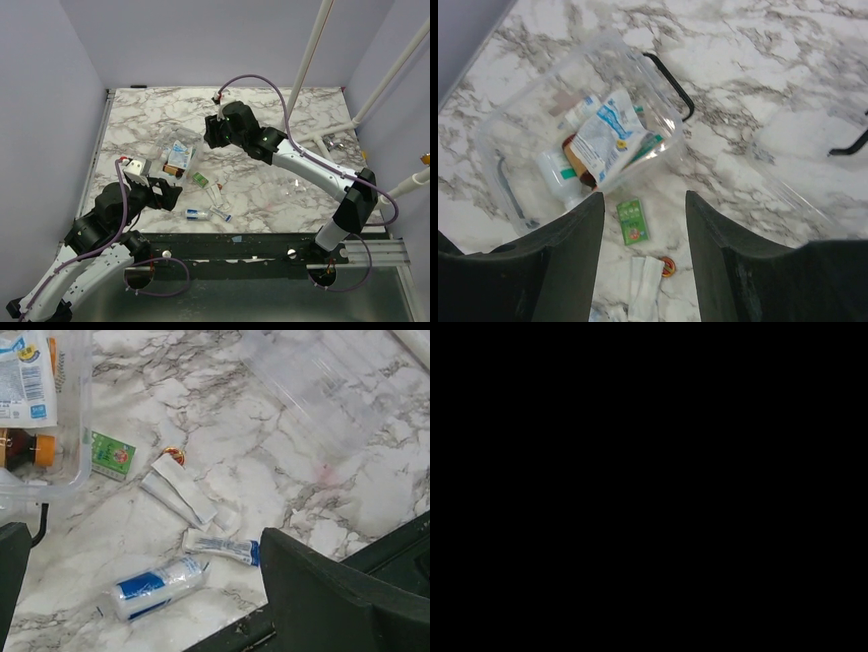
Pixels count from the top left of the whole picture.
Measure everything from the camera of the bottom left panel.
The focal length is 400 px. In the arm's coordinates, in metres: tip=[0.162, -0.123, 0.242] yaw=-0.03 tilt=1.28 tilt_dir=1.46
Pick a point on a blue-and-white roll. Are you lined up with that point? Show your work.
Blue-and-white roll: at (155, 587)
Going straight down, the gripper lands at: (77, 604)
Offset right in the picture ≈ 0.064 m
Offset up in the picture ≈ 0.014 m
Picture right, in the arm's axes = (cos(yaw), sin(yaw)) = (cos(-0.03), sin(-0.03)) = (1.000, -0.030)
Picture up, in the arm's axes = (-sin(yaw), cos(yaw)) = (0.030, 1.000)
Move = offset right × picture right + offset up × picture up = 0.064 × (1.000, -0.030) + 0.014 × (0.030, 1.000) = (0.064, 0.012) m
Goal = tip + move = (0.162, -0.123) + (0.064, 0.012) = (0.226, -0.111) m
Length of the move = √(0.064² + 0.012²) = 0.065 m
Lined up (within 0.02 m)? 0.065 ≥ 0.02, so no
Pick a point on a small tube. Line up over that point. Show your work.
Small tube: at (225, 546)
Going straight down, the gripper lands at: (77, 604)
Offset right in the picture ≈ 0.143 m
Offset up in the picture ≈ 0.061 m
Picture right, in the arm's axes = (cos(yaw), sin(yaw)) = (cos(-0.03), sin(-0.03)) = (1.000, -0.030)
Picture up, in the arm's axes = (-sin(yaw), cos(yaw)) = (0.030, 1.000)
Move = offset right × picture right + offset up × picture up = 0.143 × (1.000, -0.030) + 0.061 × (0.030, 1.000) = (0.145, 0.057) m
Goal = tip + move = (0.162, -0.123) + (0.145, 0.057) = (0.307, -0.066) m
Length of the move = √(0.145² + 0.057²) = 0.156 m
Lined up before the move (within 0.02 m)? 0.156 ≥ 0.02, so no
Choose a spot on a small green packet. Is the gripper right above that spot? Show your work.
Small green packet: at (112, 456)
Going straight down, the gripper lands at: (77, 604)
Offset right in the picture ≈ 0.022 m
Offset up in the picture ≈ 0.140 m
Picture right, in the arm's axes = (cos(yaw), sin(yaw)) = (cos(-0.03), sin(-0.03)) = (1.000, -0.030)
Picture up, in the arm's axes = (-sin(yaw), cos(yaw)) = (0.030, 1.000)
Move = offset right × picture right + offset up × picture up = 0.022 × (1.000, -0.030) + 0.140 × (0.030, 1.000) = (0.026, 0.139) m
Goal = tip + move = (0.162, -0.123) + (0.026, 0.139) = (0.188, 0.016) m
Length of the move = √(0.026² + 0.139²) = 0.141 m
Lined up (within 0.02 m)? 0.141 ≥ 0.02, so no
